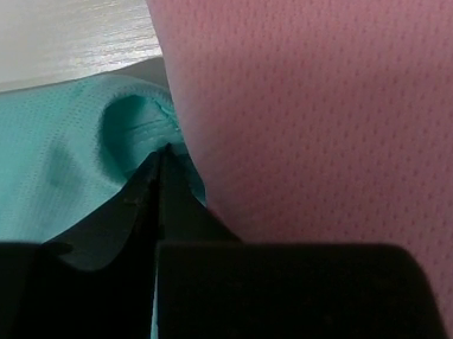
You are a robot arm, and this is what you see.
The teal cloth near (12, 166) sits 6 cm from the gripper's fingertips.
